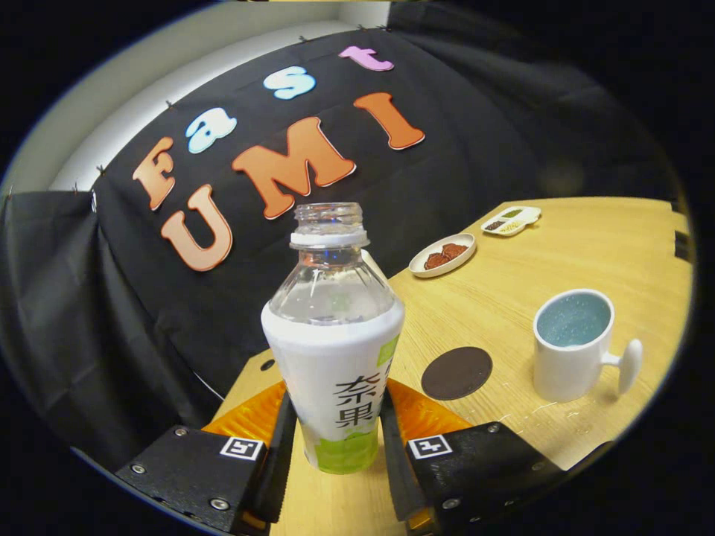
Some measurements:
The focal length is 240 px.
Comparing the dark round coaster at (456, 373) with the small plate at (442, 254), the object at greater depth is the small plate.
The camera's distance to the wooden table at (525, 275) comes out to 359 millimetres.
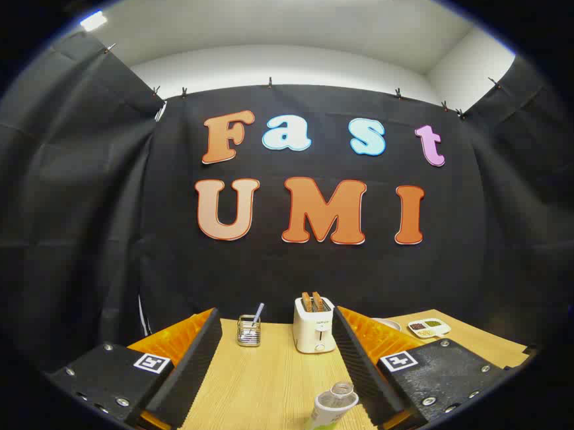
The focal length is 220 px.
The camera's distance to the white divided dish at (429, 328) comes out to 571 millimetres.
